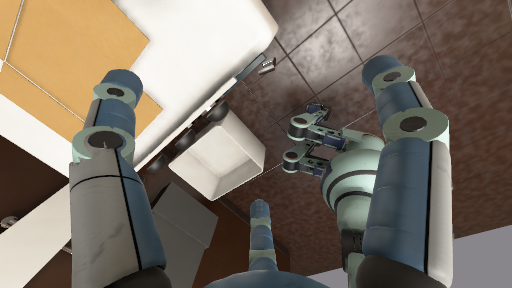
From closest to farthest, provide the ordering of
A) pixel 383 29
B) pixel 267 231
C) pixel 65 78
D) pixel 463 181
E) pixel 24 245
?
pixel 267 231
pixel 65 78
pixel 24 245
pixel 383 29
pixel 463 181

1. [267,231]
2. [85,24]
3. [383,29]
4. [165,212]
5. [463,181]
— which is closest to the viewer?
[267,231]

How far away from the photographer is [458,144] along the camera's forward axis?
1.26 meters

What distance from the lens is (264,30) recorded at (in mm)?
313

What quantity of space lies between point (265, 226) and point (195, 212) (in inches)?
50.41

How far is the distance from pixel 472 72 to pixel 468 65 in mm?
52

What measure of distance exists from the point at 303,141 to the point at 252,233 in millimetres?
1277

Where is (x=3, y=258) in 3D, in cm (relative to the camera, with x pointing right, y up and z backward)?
(-87.3, -39.6, -66.2)

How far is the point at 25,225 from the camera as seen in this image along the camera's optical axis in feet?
2.42

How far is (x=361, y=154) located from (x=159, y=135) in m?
0.67

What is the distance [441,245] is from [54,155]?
2.467 ft

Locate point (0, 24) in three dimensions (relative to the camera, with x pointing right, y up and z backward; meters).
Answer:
(-0.458, 0.214, -0.343)

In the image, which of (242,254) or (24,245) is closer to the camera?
(24,245)

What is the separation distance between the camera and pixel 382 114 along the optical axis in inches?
3.15

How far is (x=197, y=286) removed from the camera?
1186 mm

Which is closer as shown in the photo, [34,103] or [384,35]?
[34,103]

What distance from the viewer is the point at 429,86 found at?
1.10 metres

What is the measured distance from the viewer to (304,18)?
99.3cm

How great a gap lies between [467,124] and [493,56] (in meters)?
0.39

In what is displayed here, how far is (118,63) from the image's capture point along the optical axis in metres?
0.36

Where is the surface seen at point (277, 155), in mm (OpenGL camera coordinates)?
(165, -88, -1466)

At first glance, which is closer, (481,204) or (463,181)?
(463,181)

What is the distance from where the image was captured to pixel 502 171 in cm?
132.6
